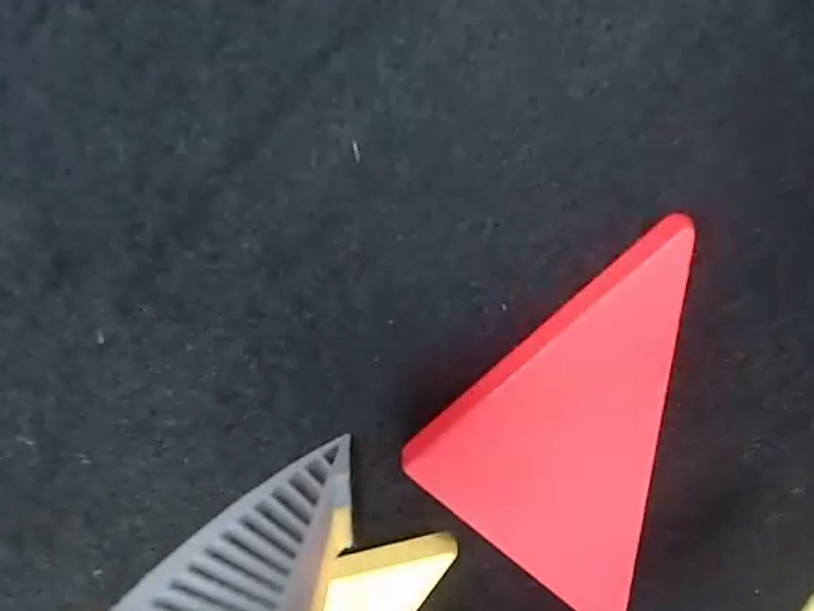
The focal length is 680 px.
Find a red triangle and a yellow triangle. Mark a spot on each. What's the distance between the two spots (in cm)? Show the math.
Red triangle: pixel (539, 458), depth ≈ 14.6 cm
Yellow triangle: pixel (381, 586), depth ≈ 15.9 cm
Difference across the image ≈ 4.7 cm
Depth difference = 15.9 - 14.6 = 1.3 cm
Distance = √(difference across the image² + depth difference²) = √(4.7² + 1.3²) = 4.9 cm
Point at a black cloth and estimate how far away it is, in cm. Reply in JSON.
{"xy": [244, 232], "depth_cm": 13.9}
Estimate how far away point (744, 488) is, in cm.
15.1
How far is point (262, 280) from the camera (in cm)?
14.3
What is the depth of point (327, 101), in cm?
12.9
